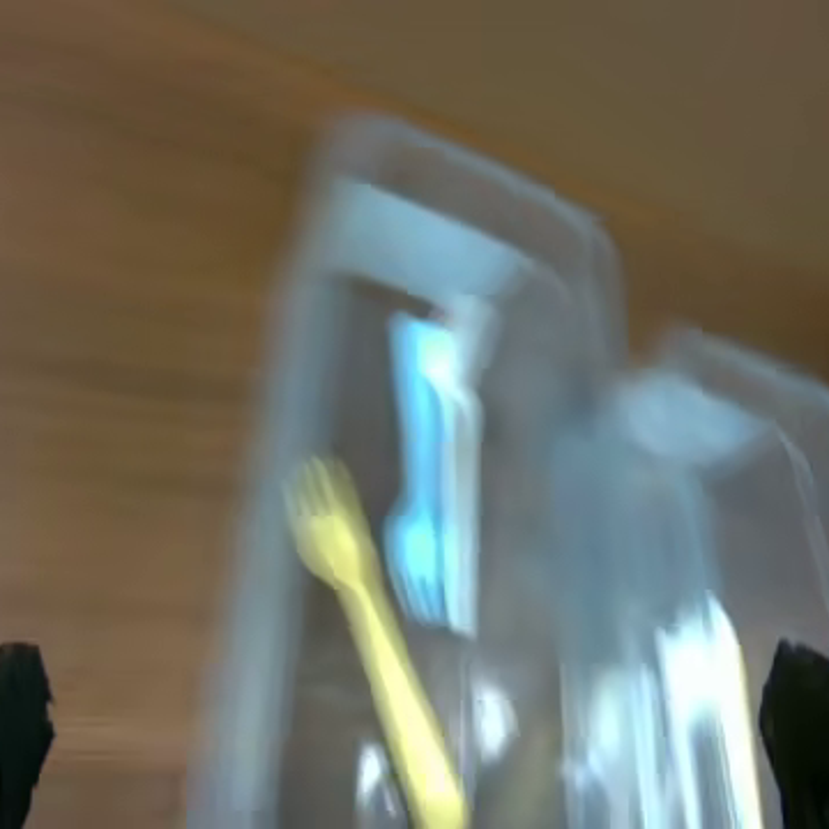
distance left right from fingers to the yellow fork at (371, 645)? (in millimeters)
15 mm to the left
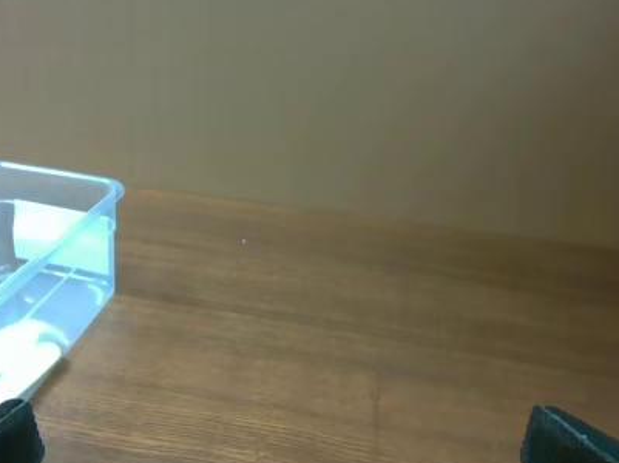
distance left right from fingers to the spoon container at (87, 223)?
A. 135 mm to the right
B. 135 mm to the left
B.
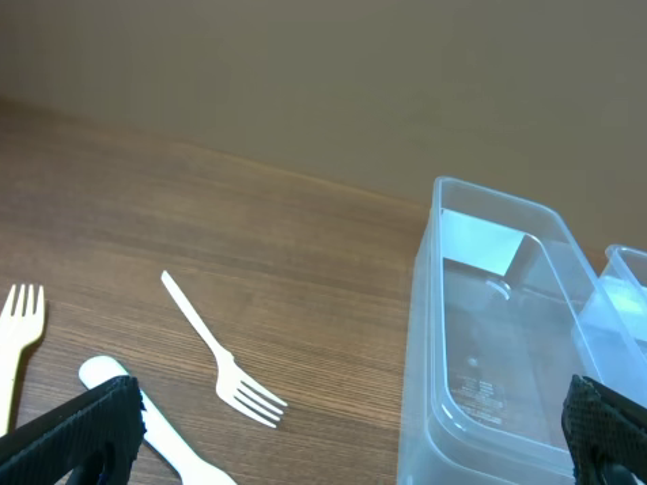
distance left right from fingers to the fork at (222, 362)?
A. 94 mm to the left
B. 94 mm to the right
A.
